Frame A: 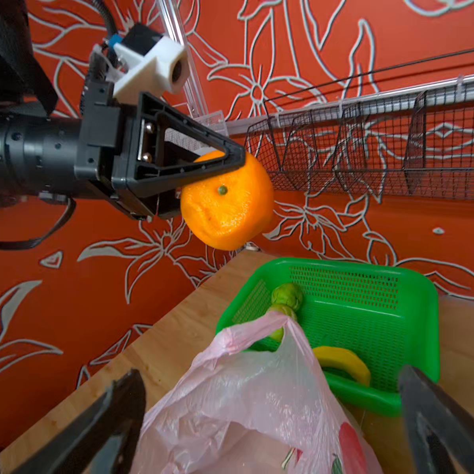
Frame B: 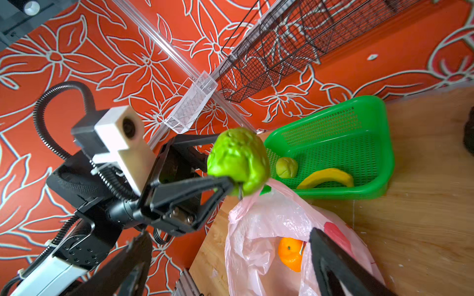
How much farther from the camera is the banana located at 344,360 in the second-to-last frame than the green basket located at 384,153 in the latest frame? 144 millimeters.
